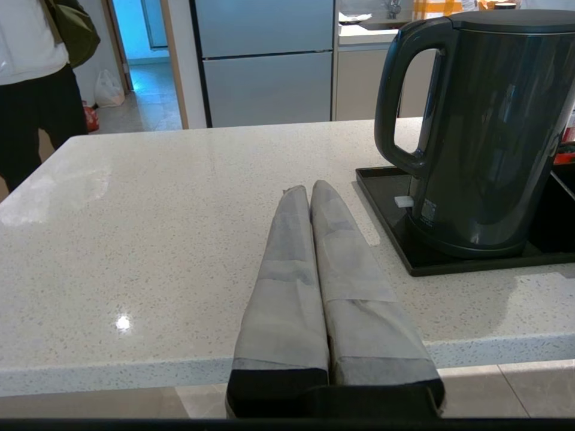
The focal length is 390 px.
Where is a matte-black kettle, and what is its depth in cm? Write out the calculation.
Position in the image: (488, 126)
Opposite edges: (378, 91), (558, 144)
Apparent span = sqrt((558 - 378)**2 + (144 - 91)**2) = 188 px
True span ~ 18.1 cm
Depth = focal length * true span / apparent span = 390 * 18.1 / 188 = 37.5 cm
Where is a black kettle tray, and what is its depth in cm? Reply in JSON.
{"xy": [386, 204], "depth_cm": 56.1}
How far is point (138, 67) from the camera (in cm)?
567.7
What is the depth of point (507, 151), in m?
0.376
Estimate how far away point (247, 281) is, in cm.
44.3
